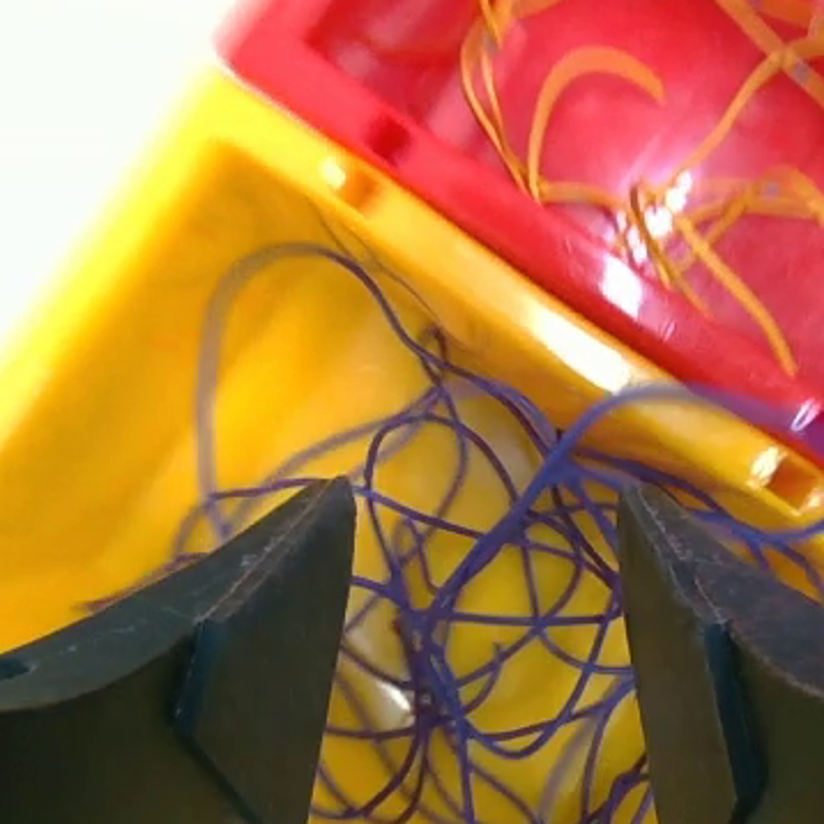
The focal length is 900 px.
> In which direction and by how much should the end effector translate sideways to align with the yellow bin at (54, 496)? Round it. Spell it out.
Left by nine centimetres
